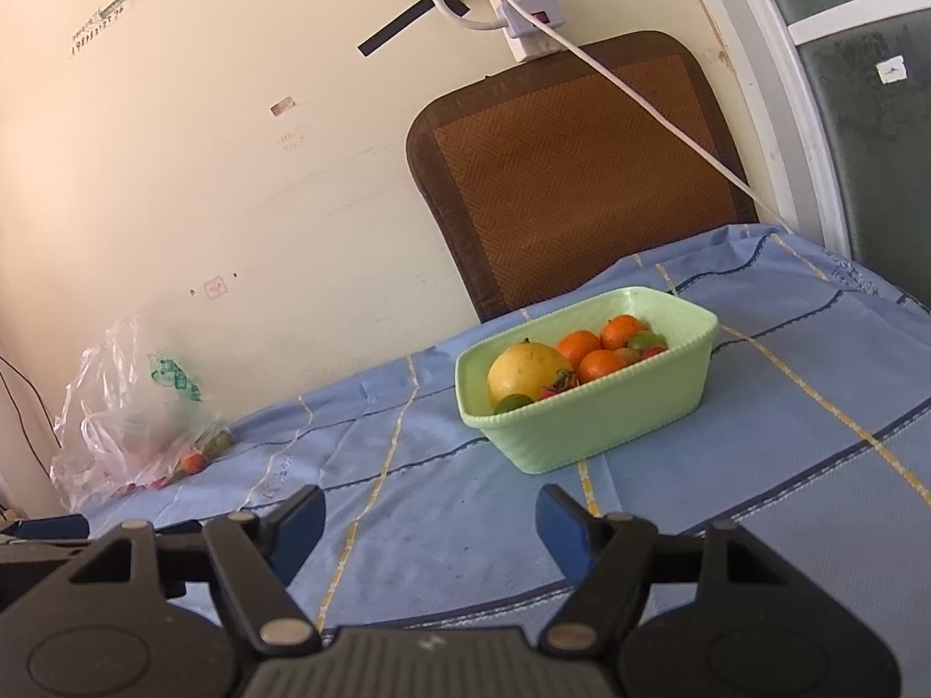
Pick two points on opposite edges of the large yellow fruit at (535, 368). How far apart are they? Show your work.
Physical size ≈ 5.8 cm
Opposite edges: (487, 385), (566, 358)
Apparent size = √((566 − 487)² + (385 − 358)²) = 83 px
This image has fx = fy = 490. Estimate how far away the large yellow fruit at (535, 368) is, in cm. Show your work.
Depth = focal length × physical size / apparent size = 490 × 5.8 / 83 = 34.2 cm
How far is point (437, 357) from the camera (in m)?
0.597
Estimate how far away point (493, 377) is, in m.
0.335
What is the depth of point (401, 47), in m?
0.485
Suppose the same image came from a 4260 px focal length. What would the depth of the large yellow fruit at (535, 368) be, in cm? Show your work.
Depth = focal length × physical size / apparent size = 4260 × 5.8 / 83 = 297.7 cm
